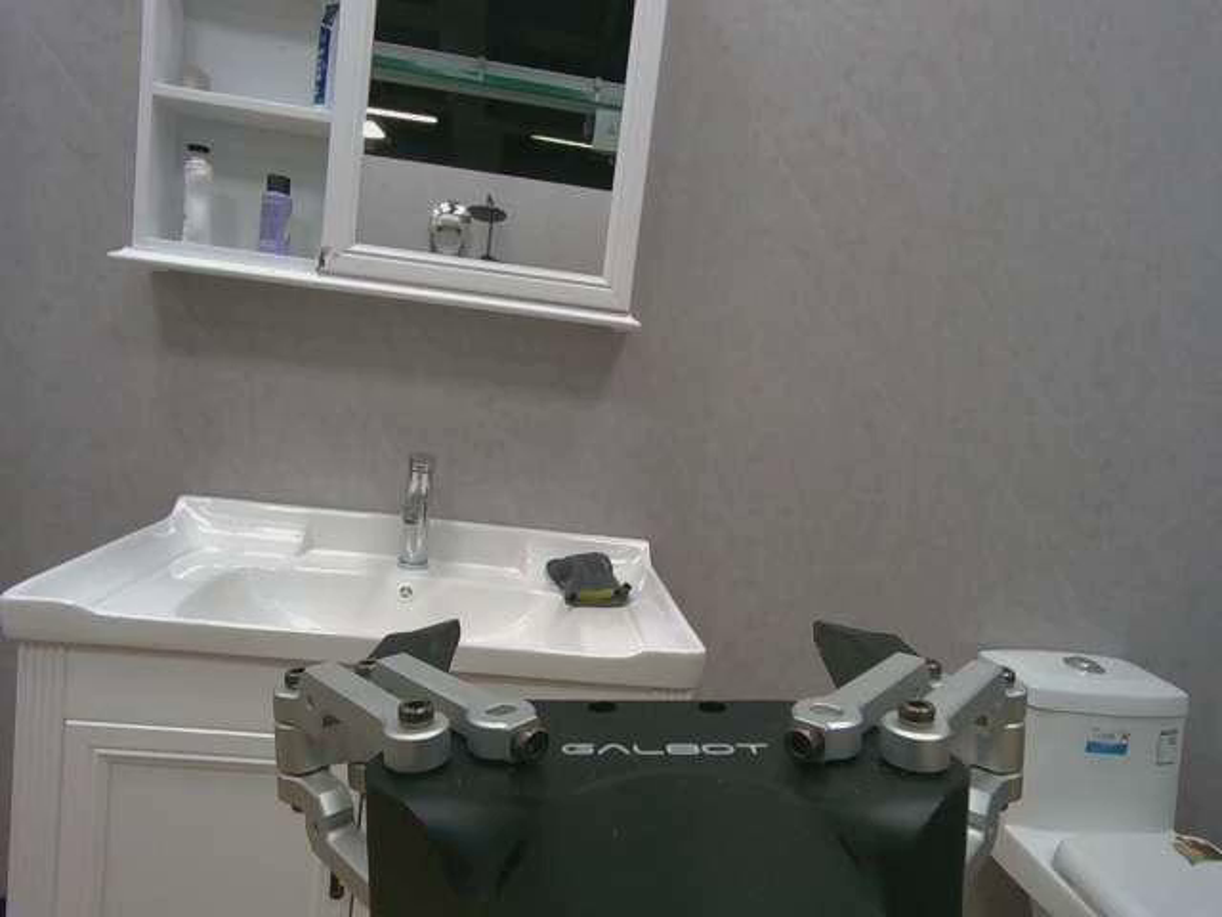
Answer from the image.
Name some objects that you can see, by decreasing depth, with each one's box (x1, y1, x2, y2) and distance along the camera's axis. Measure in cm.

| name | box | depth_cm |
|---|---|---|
| white toilet | [983, 651, 1222, 917] | 122.3 |
| chrome faucet | [399, 453, 435, 569] | 115.1 |
| white vanity cabinet | [111, 0, 666, 331] | 112.1 |
| dark gray cloth | [546, 552, 632, 608] | 111.2 |
| purple bottle | [258, 174, 292, 254] | 107.9 |
| white bottle | [181, 143, 214, 245] | 105.6 |
| white bathroom sink | [0, 497, 705, 690] | 103.3 |
| white vanity cabinet | [10, 644, 348, 917] | 80.6 |

